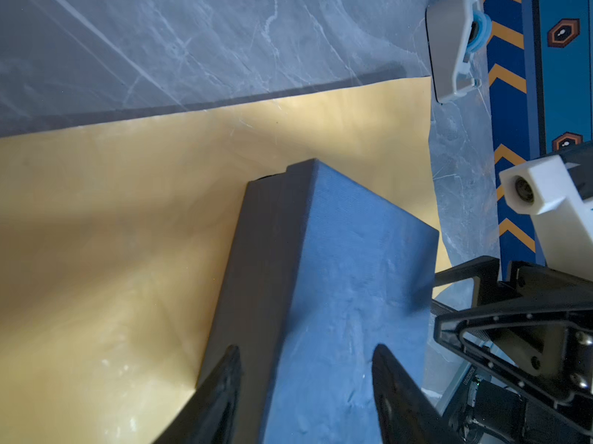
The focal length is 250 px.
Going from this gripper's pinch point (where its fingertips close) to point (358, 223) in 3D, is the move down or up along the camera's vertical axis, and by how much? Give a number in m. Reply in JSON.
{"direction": "up", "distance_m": 0.049}

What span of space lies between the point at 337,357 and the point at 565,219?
165mm

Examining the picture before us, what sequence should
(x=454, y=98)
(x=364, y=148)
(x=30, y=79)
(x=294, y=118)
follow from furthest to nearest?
(x=454, y=98) > (x=364, y=148) > (x=294, y=118) > (x=30, y=79)

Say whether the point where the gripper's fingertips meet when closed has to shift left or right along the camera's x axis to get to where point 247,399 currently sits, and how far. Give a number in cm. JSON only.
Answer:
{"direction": "left", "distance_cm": 2.4}

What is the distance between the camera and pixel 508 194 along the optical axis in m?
0.179

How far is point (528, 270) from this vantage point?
18.0cm

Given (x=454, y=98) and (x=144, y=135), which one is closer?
(x=144, y=135)

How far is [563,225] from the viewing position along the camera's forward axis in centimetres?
15.2

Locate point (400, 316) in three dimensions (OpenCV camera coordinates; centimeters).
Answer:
(6.5, 5.4, 15.1)

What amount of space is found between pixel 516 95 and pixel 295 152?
24.04 inches

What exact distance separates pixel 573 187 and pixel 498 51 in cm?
57.1

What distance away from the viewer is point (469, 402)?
1.310 feet

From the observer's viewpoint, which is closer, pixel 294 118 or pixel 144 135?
pixel 144 135

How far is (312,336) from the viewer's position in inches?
4.41

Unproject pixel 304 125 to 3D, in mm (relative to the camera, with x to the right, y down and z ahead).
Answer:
(7, -74, 203)

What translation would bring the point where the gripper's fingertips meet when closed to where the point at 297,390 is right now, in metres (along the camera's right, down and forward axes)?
(-0.003, 0.018, 0.013)

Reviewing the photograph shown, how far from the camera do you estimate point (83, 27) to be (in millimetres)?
123

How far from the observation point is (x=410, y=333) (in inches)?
6.16

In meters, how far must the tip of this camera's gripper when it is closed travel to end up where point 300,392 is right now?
0.024

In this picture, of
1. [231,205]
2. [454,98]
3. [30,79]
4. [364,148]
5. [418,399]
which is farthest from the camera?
[454,98]

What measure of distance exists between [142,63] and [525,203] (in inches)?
9.96

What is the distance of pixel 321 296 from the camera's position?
0.377 ft

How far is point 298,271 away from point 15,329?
0.399 feet

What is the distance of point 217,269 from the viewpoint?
16.2cm

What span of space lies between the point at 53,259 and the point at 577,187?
0.285m

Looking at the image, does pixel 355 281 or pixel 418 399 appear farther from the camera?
pixel 355 281

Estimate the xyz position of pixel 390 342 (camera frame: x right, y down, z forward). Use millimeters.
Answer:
(56, 66, 145)
